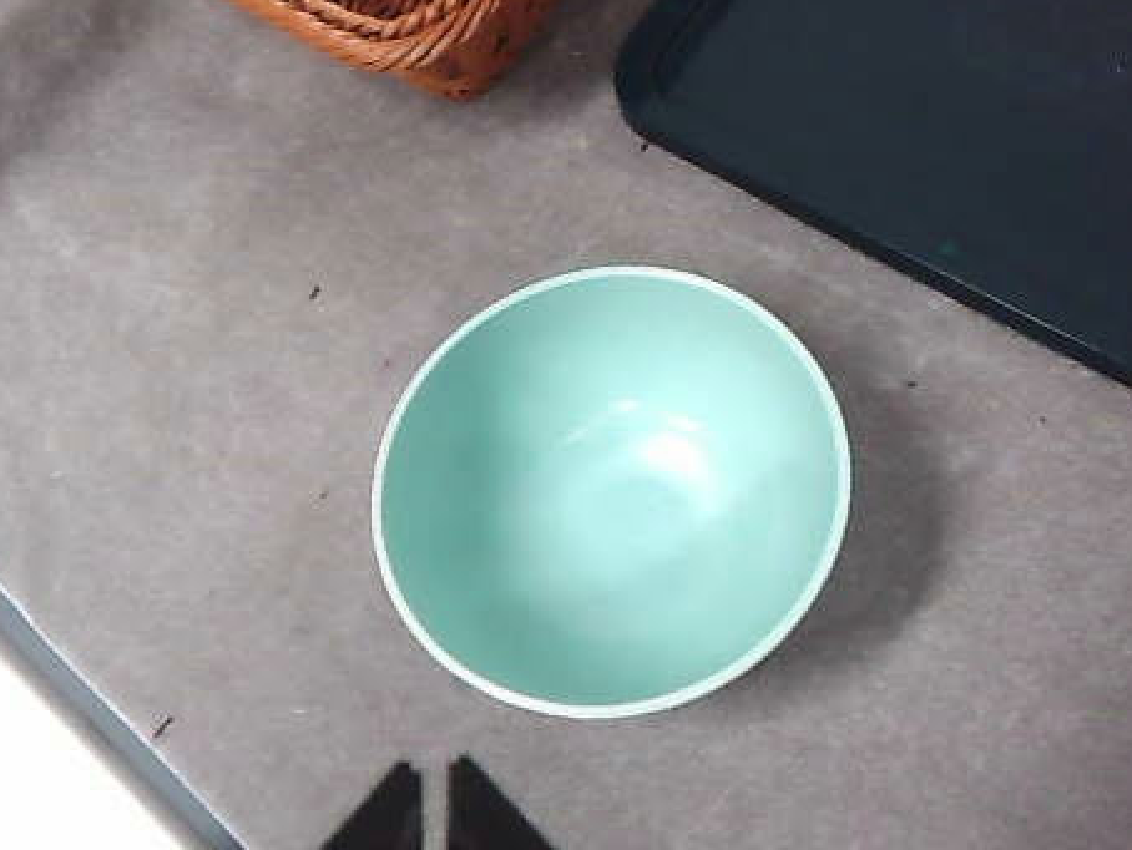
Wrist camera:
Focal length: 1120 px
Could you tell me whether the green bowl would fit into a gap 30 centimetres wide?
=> yep
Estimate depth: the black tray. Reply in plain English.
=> The black tray sits about 33.5 centimetres away.
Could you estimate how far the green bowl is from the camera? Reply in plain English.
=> 33.8 centimetres from the camera.
